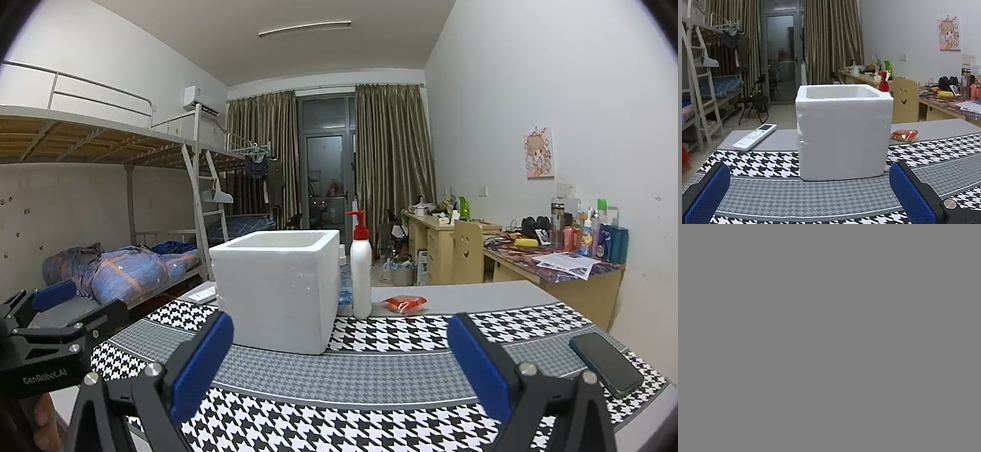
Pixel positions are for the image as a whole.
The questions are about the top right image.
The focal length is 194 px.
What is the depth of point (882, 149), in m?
0.335
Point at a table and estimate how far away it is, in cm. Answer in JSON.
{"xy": [776, 139], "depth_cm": 55.7}
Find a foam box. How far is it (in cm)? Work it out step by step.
Location: (844, 131)
Edges: (796, 133), (889, 131)
Size in the image = √((889 - 796)² + (133 - 131)²) = 93 px
Physical size ≈ 16.6 cm
Depth = focal length × physical size / size in the image = 194 × 16.6 / 93 = 34.6 cm
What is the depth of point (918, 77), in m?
1.922
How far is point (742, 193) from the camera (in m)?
0.311
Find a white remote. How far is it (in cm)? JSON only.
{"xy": [755, 136], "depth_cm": 52.8}
